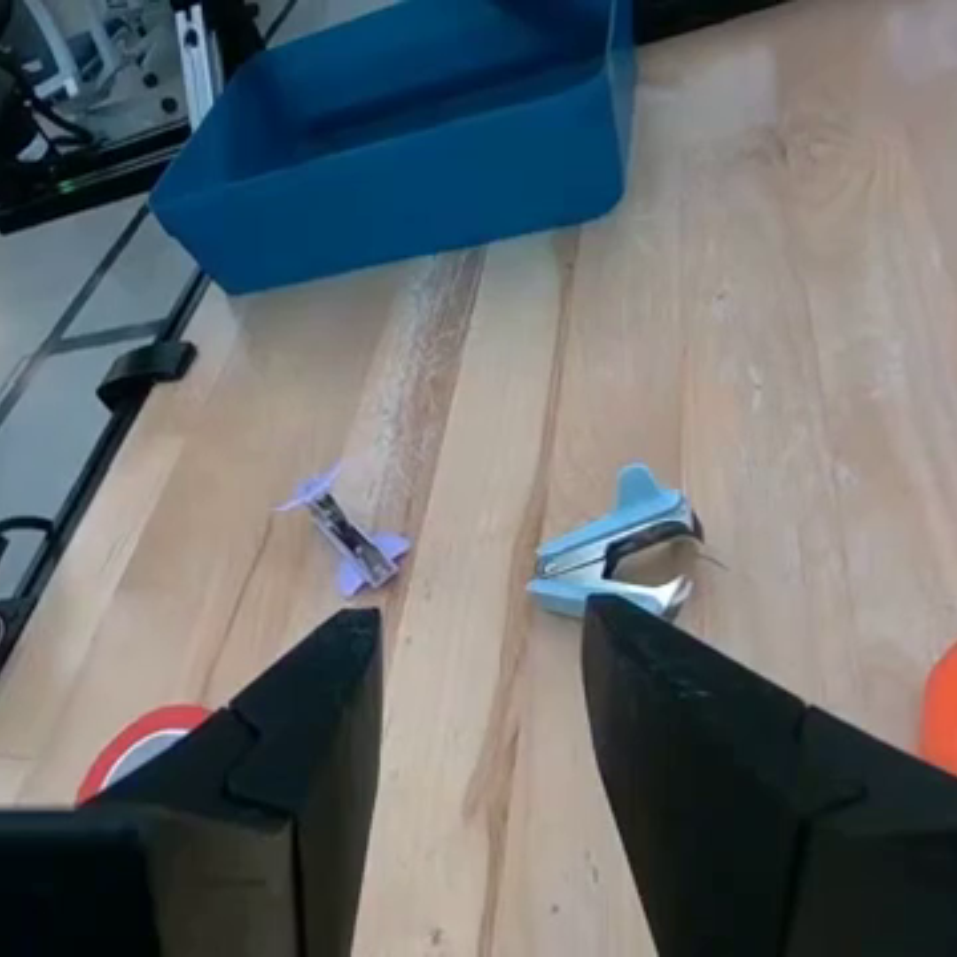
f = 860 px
Would it be wrong to say the gripper is to the left of the tiny stapler seen at (649, 519) in the wrist camera image? -> no
To bring the tiny stapler seen at (649, 519) to the middle of the view, should the image content be dragged right or left? -> left
